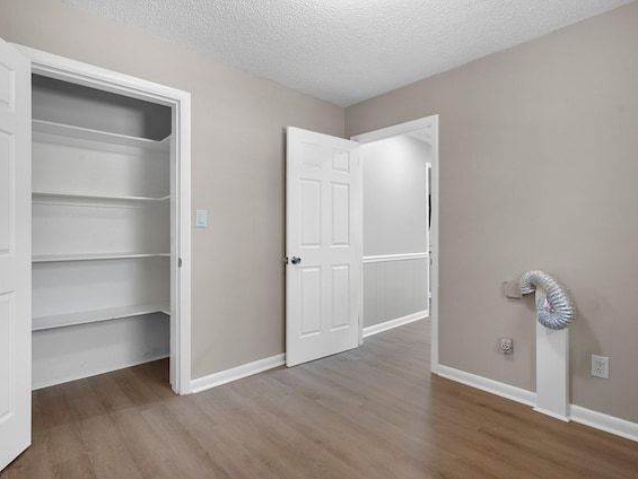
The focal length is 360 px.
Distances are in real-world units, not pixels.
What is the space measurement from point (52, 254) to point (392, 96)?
123 inches

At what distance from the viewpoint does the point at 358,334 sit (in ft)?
12.2

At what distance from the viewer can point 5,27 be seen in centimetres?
197

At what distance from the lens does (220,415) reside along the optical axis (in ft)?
7.59

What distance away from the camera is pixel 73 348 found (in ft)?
9.51

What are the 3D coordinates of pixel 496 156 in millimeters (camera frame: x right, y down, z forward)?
(1311, -614, 2662)

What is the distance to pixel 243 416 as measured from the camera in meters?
2.30

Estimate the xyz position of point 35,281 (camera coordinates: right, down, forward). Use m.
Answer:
(-2.15, 0.32, 2.77)

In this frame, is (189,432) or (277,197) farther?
(277,197)

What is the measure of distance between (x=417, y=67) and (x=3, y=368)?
3.26 metres

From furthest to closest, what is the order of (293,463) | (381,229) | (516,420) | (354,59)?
(381,229) > (354,59) > (516,420) > (293,463)

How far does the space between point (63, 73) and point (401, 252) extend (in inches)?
152

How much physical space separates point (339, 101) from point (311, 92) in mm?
366

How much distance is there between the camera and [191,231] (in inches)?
105

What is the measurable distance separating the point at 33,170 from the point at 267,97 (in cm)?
187

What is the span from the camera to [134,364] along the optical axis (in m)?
3.21

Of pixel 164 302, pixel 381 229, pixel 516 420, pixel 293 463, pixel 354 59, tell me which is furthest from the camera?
pixel 381 229

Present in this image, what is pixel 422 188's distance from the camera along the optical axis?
524 centimetres

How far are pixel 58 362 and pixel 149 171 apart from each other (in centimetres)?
171

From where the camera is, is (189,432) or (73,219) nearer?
(189,432)

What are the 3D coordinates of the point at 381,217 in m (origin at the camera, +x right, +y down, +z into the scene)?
(0.77, -0.28, 4.50)

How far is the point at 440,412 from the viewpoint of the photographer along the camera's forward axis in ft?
7.68
